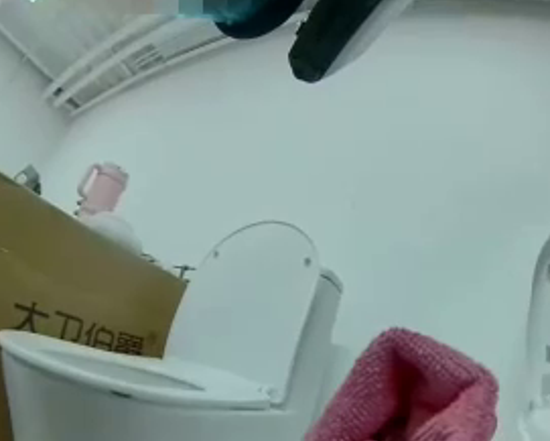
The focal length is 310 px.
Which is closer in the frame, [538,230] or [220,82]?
[538,230]

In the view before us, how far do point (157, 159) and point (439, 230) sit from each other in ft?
5.20

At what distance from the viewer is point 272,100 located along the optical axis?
64.47 inches

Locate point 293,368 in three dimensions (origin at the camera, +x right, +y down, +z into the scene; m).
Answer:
(0.027, 0.291, 0.567)

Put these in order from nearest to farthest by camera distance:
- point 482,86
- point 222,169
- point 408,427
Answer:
point 408,427 < point 482,86 < point 222,169

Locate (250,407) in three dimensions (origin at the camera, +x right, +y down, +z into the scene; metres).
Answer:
(-0.054, 0.299, 0.449)

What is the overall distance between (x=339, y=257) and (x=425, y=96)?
79.9cm

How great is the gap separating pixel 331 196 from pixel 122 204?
1265 millimetres

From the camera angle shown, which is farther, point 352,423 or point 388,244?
point 388,244

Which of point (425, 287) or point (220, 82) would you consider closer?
point (425, 287)

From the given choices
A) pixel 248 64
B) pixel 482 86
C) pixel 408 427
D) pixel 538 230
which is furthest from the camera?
pixel 248 64

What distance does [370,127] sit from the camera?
4.022 ft

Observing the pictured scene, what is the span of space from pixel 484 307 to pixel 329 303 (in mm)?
422

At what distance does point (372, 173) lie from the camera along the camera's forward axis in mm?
1084

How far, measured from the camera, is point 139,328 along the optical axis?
0.79 m

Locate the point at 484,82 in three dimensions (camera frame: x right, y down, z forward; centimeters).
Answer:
(81.7, -64.6, 113.5)

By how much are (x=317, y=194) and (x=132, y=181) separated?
123.3 centimetres

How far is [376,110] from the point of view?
1268 mm

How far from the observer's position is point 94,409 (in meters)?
0.28

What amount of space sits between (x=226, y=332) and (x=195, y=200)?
877mm

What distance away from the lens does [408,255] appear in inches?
33.46

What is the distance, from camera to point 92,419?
28.0 centimetres

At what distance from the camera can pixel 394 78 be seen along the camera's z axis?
1.35 meters
